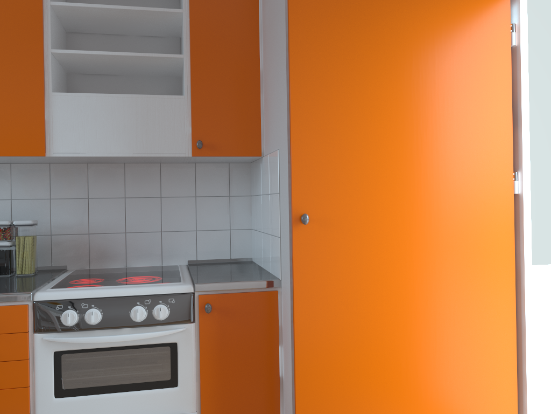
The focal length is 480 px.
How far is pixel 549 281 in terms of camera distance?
12.9 m

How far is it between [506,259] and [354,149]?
0.74m

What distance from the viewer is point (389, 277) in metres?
1.81

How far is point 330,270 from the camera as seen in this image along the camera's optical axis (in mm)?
1781

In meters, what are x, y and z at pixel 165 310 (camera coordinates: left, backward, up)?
(0.38, -1.90, -0.43)

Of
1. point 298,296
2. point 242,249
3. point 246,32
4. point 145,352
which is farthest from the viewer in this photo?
point 242,249

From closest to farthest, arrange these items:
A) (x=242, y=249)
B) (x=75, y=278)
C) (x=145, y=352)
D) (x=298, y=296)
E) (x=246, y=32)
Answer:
1. (x=298, y=296)
2. (x=145, y=352)
3. (x=75, y=278)
4. (x=246, y=32)
5. (x=242, y=249)

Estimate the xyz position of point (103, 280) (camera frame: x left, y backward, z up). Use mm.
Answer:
(691, -2092, -343)

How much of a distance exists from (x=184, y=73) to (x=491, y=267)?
1.58 m

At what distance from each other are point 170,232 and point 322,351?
1.15 meters

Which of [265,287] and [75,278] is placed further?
[75,278]

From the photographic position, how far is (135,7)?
2.22 m

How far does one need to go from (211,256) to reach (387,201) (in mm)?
1155

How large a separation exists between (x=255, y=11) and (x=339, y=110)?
852 millimetres

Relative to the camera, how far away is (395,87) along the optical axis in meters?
1.81

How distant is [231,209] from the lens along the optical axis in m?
2.65

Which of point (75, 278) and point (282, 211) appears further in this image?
point (75, 278)

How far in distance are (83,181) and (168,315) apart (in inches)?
38.8

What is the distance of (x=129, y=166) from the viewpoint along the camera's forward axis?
255 centimetres

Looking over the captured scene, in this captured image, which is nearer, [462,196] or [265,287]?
[462,196]

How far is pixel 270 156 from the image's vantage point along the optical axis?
2.17 metres

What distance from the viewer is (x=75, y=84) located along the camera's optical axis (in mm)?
2501

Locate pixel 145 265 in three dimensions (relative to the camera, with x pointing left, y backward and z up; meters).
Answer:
(0.62, -2.56, -0.34)
